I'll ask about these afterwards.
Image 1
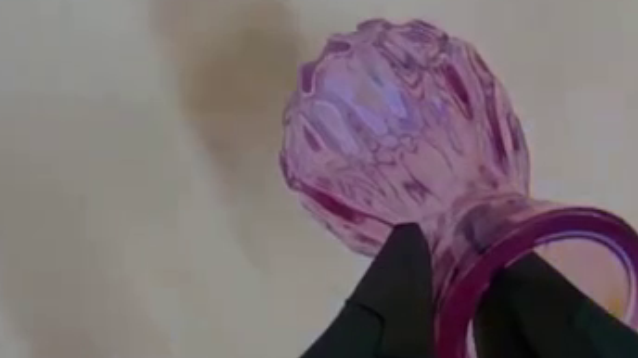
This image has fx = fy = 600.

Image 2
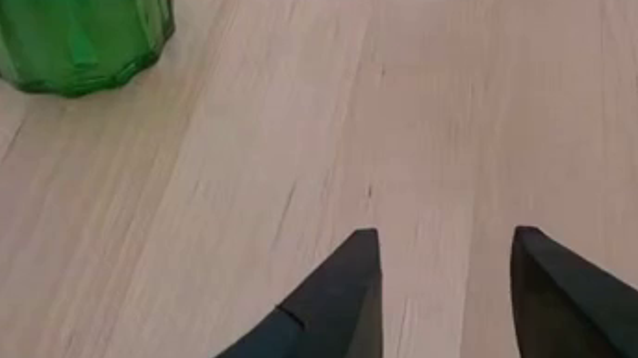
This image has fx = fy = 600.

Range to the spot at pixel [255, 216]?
around 0.183 m
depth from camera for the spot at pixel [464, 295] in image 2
around 0.178 m
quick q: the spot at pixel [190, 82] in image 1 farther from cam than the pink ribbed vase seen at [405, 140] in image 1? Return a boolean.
true
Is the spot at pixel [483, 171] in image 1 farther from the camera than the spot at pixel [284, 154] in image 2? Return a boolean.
false
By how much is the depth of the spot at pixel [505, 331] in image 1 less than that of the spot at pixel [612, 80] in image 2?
0.148 m
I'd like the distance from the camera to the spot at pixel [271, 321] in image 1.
around 0.248 m
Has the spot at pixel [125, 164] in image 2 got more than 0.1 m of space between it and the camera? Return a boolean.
true
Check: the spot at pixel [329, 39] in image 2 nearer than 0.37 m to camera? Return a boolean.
true
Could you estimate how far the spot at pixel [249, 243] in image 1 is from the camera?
around 0.239 m
